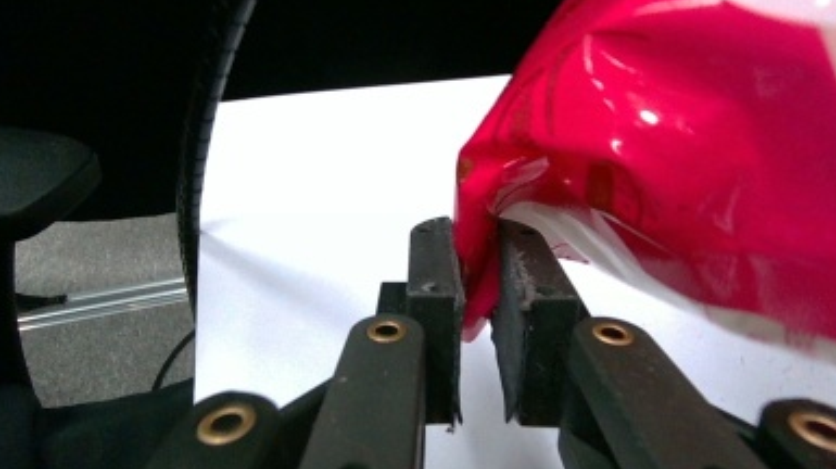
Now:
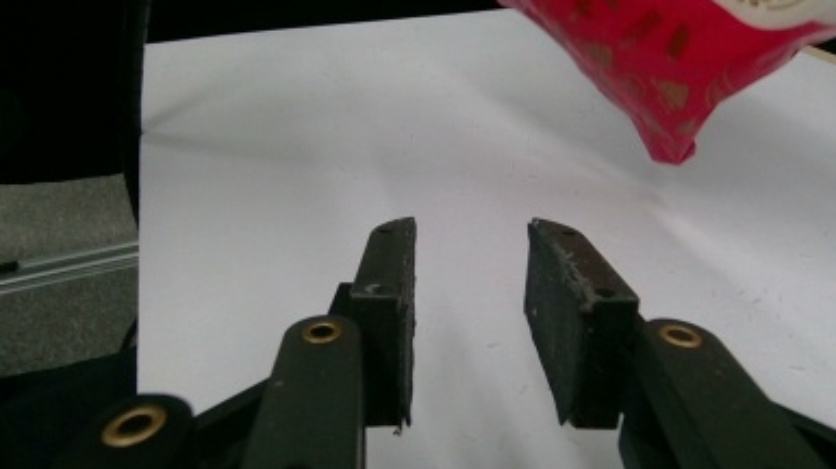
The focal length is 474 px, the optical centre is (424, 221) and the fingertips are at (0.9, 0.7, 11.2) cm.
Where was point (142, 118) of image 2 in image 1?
[203, 178]
